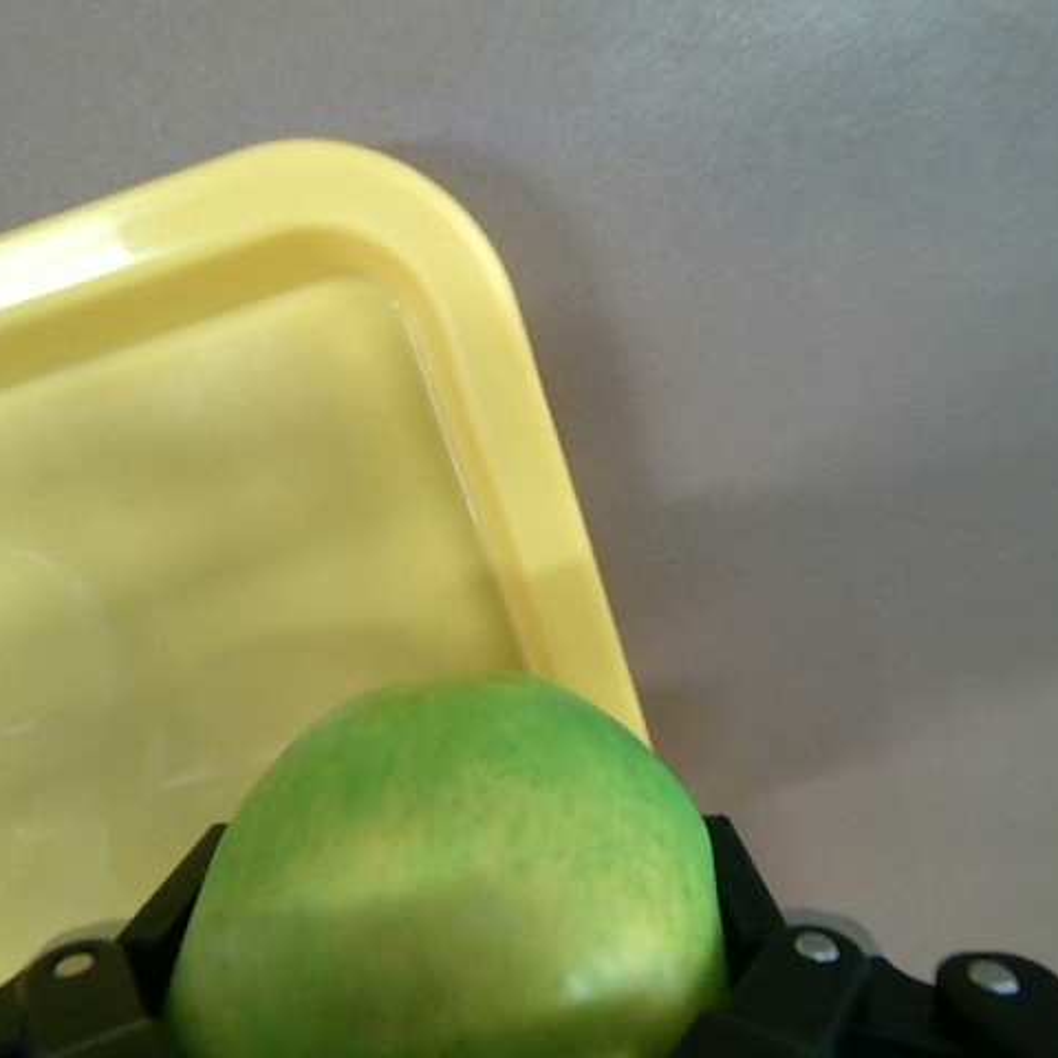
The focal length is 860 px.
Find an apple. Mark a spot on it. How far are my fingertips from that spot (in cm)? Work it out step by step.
Where the fingertips would meet: at (471, 843), depth ≈ 16.4 cm
Apple: at (466, 871), depth ≈ 9.9 cm
Ahead = object depth - fingertip depth = 9.9 - 16.4 = -6.5 cm
Right of the fingertips ≈ 0.4 cm
Down from the fingertips ≈ -2.0 cm
Distance = √(ahead² + right² + down²) = √((-6.5)² + 0.4² + (-2.0)²) = 6.8 cm
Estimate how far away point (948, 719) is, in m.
0.214
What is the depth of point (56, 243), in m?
0.144
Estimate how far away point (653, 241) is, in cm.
17.6
